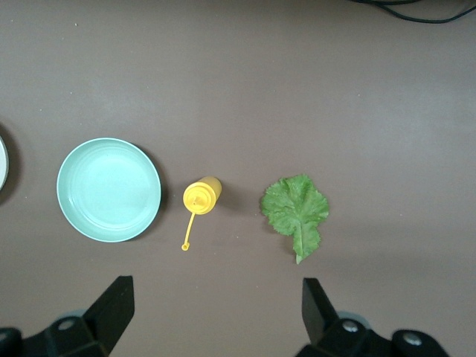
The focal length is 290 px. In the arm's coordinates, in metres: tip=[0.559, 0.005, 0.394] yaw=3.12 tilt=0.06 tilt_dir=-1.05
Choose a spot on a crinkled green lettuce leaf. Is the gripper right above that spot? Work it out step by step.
Crinkled green lettuce leaf: pixel (297, 209)
Where the gripper would land: (238, 196)
Error right in the picture ≈ 0.112 m
Error up in the picture ≈ -0.025 m
Picture right, in the arm's axes = (cos(yaw), sin(yaw)) = (cos(3.12), sin(3.12)) = (-1.000, 0.022)
Picture up, in the arm's axes = (-sin(yaw), cos(yaw)) = (-0.022, -1.000)
Move = error right × picture right + error up × picture up = 0.112 × (-1.000, 0.022) + (-0.025) × (-0.022, -1.000) = (-0.111, 0.027) m
Goal = tip + move = (0.559, 0.005) + (-0.111, 0.027) = (0.448, 0.032) m
Length of the move = √((-0.111)² + 0.027²) = 0.114 m
Lined up (within 0.02 m)? 0.114 ≥ 0.02, so no
